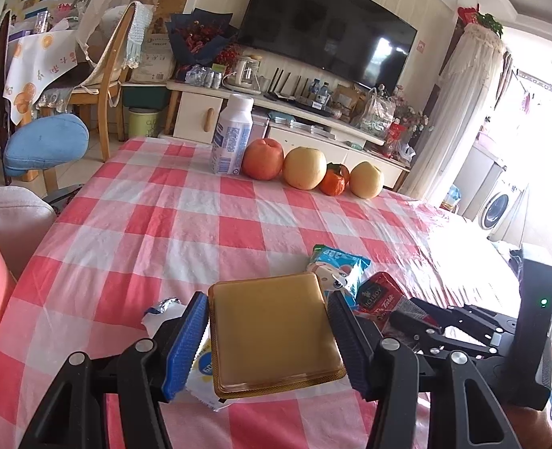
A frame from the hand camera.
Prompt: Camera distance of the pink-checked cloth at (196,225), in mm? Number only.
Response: 288

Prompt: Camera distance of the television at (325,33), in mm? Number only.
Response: 1281

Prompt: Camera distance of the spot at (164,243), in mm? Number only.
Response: 247

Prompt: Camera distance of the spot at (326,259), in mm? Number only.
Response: 268

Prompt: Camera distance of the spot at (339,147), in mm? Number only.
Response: 1558

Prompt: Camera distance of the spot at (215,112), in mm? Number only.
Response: 1298

